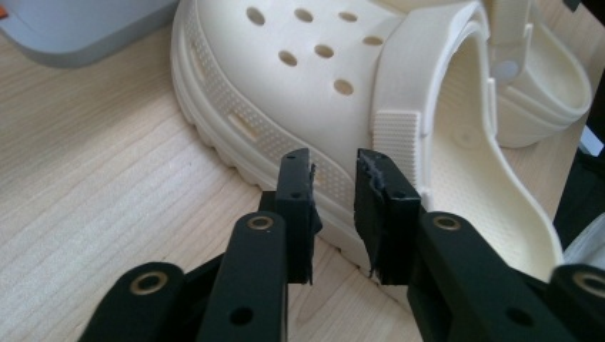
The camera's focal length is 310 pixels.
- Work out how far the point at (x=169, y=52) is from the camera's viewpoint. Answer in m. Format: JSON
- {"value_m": 0.184}
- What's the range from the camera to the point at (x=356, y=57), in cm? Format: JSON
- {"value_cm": 13.5}
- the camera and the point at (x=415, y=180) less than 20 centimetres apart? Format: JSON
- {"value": true}
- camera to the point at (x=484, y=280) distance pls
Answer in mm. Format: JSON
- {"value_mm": 55}
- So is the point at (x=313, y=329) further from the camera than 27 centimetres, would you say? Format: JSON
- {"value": false}
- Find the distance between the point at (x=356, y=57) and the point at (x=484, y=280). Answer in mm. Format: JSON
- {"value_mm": 106}
